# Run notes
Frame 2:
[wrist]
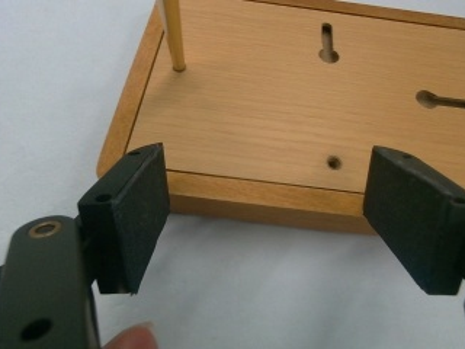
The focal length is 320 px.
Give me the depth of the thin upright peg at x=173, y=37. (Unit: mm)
119
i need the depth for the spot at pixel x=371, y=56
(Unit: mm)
147
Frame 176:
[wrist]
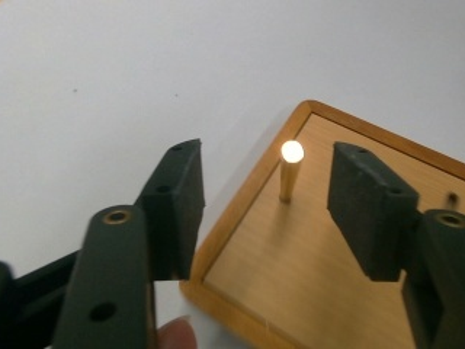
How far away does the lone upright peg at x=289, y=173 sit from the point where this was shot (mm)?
117
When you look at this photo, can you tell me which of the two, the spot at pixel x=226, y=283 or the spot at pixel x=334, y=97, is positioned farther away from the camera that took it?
spot at pixel x=334, y=97
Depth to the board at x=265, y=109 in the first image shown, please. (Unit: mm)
128
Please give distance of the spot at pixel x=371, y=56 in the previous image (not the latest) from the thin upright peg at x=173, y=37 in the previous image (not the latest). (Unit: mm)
93
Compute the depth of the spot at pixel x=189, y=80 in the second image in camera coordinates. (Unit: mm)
212
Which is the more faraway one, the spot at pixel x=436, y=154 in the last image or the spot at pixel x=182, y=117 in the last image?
spot at pixel x=182, y=117 in the last image
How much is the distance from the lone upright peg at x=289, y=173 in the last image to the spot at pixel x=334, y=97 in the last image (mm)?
106
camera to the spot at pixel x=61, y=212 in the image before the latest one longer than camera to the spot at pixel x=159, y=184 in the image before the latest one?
yes
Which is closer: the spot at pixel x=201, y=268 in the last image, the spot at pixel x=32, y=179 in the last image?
spot at pixel x=201, y=268 in the last image
